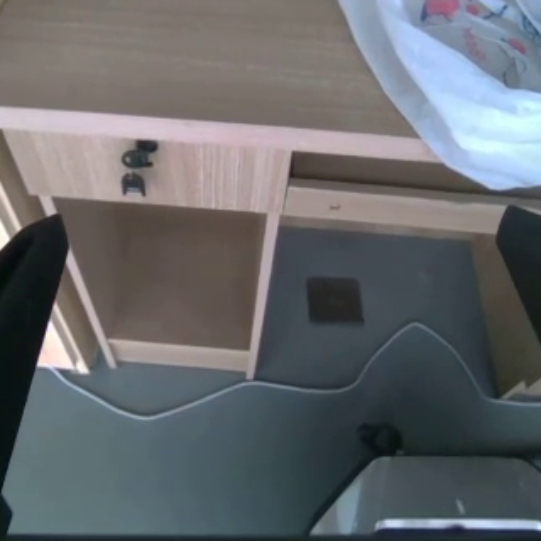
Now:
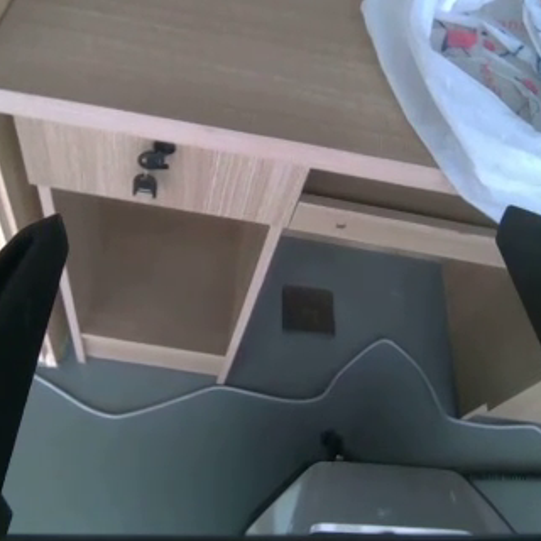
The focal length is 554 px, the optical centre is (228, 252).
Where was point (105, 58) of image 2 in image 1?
[82, 65]
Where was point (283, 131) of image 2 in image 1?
[258, 116]
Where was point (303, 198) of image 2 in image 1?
[292, 182]
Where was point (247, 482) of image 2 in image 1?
[283, 475]
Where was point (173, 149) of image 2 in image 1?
[155, 146]
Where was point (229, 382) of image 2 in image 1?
[258, 377]
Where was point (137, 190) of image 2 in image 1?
[127, 190]
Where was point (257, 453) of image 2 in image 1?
[291, 446]
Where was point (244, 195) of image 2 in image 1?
[233, 185]
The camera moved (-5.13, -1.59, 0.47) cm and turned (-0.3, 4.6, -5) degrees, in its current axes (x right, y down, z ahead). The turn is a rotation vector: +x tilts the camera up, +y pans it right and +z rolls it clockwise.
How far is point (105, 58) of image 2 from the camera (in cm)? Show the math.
In image 1: (82, 65)
Lens distortion: small
Corrected for the turn = (82, 65) rotated by (0.3, -4.6, 5) degrees = (51, 43)
Disparity in x = 51 - 105 = -54 px
Pixels from centre = 51 - 228 = -177 px
Depth = (focal length * move right - pixels from centre * move ahead) / disparity = (554 * (-5.13) - (-177) * 0.47) / (-54) = (-2842.02 - (-83.19)) / (-54) = -2758.83 / (-54) = 51.1 cm
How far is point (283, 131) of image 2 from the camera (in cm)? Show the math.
In image 1: (258, 116)
Lens distortion: small
Corrected for the turn = (258, 116) rotated by (0.3, -4.6, 5) degrees = (225, 114)
Disparity in x = 225 - 283 = -58 px
Pixels from centre = 225 - 228 = -3 px
Depth = (focal length * move right - pixels from centre * move ahead) / disparity = (554 * (-5.13) - (-3) * 0.47) / (-58) = (-2842.02 - (-1.41)) / (-58) = -2840.61 / (-58) = 49.0 cm
